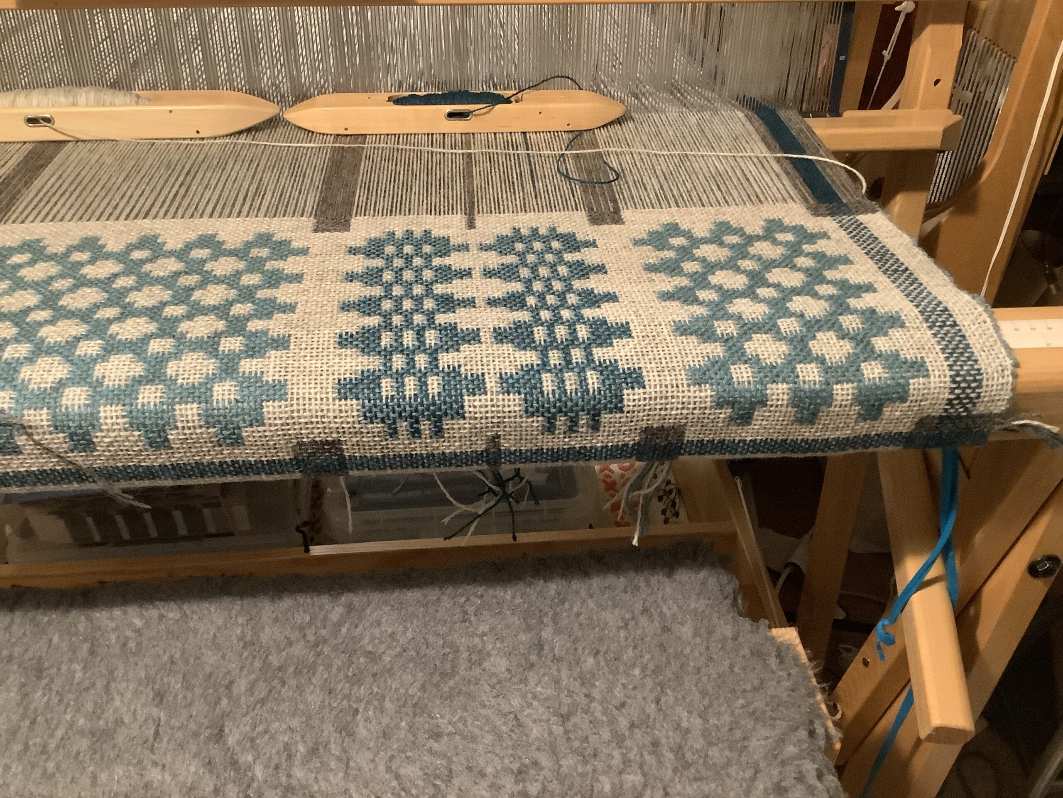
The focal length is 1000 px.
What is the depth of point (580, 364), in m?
0.609
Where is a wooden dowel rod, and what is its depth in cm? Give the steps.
Location: (925, 603)
Endpoints: (900, 452), (950, 744)
Size in pixels = √((950 - 900)² + (744 - 452)²) = 296 px
Actual size ≈ 21.6 cm
Distance from the camera = focal length × actual size / size in pixels = 1000 × 21.6 / 296 = 73.0 cm
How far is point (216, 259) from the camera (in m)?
0.691
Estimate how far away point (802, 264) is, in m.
0.684
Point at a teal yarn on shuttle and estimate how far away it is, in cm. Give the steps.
Location: (453, 98)
Endpoints: (391, 100), (508, 98)
Size in pixels = √((508 - 391)² + (100 - 98)²) = 117 px
Actual size ≈ 9.9 cm
Distance from the camera = focal length × actual size / size in pixels = 1000 × 9.9 / 117 = 84.6 cm
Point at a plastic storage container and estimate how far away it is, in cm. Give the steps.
Location: (467, 488)
Endpoints: (324, 510), (603, 497)
Size in pixels = √((603 - 324)² + (510 - 497)²) = 279 px
Actual size ≈ 30.7 cm
Distance from the camera = focal length × actual size / size in pixels = 1000 × 30.7 / 279 = 110.0 cm
